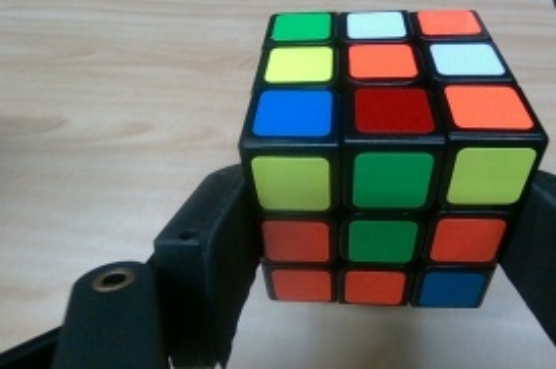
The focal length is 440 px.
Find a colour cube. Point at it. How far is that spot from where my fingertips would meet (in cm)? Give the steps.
Where the fingertips would meet: pixel (371, 201), depth ≈ 11.2 cm
Colour cube: pixel (392, 144), depth ≈ 7.7 cm
Forward = object depth - fingertip depth = 7.7 - 11.2 = -3.5 cm
Right of the fingertips ≈ 0.1 cm
Down from the fingertips ≈ -1.2 cm
Straight-line distance = √(forward² + right² + down²) = √((-3.5)² + 0.1² + (-1.2)²) = 3.7 cm
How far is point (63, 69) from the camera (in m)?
0.268
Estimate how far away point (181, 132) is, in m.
0.227
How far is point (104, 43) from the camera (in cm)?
28.5
